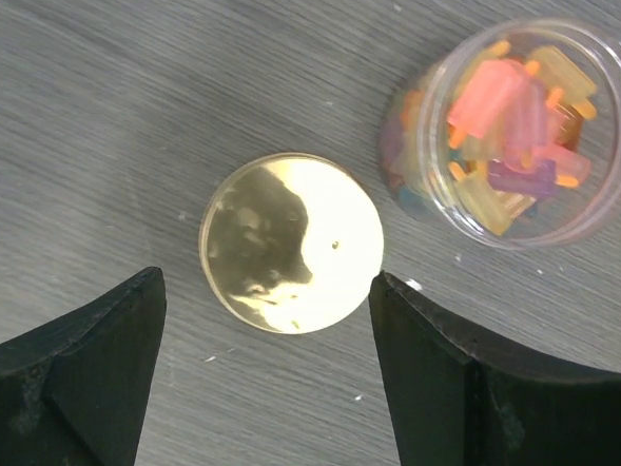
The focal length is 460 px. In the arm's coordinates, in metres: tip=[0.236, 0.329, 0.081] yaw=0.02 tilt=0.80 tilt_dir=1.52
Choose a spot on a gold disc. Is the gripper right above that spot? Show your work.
Gold disc: at (292, 233)
Going straight down, the gripper lands at: (259, 257)
Gap right in the picture ≈ 0.015 m
Gap up in the picture ≈ 0.012 m
Picture right, in the arm's axes = (cos(yaw), sin(yaw)) = (cos(0.02), sin(0.02)) = (1.000, 0.020)
Picture up, in the arm's axes = (-sin(yaw), cos(yaw)) = (-0.020, 1.000)
Move = gap right * picture right + gap up * picture up = 0.015 * (1.000, 0.020) + 0.012 * (-0.020, 1.000) = (0.015, 0.012) m
Goal = tip + move = (0.236, 0.329) + (0.015, 0.012) = (0.251, 0.341) m
Length of the move = sqrt(0.015^2 + 0.012^2) = 0.019 m
Lined up (within 0.02 m)? 0.019 < 0.02, so yes
